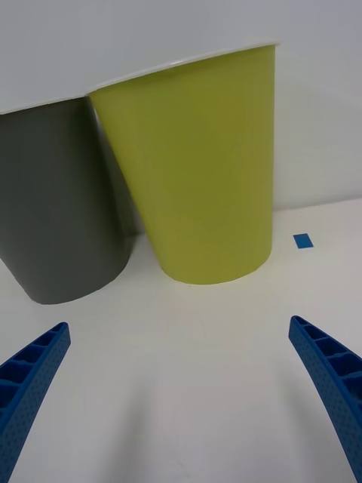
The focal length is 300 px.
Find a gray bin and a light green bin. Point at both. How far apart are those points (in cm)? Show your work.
Gray bin: at (61, 212), depth ≈ 33.2 cm
Light green bin: at (204, 167), depth ≈ 27.7 cm
Gap across the image ≈ 16.1 cm
Depth gap = 33.2 - 27.7 = 5.5 cm
Distance = √(gap across the image² + depth gap²) = √(16.1² + 5.5²) = 17.0 cm
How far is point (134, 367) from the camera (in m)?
0.270
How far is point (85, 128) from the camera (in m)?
0.334
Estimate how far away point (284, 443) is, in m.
0.189
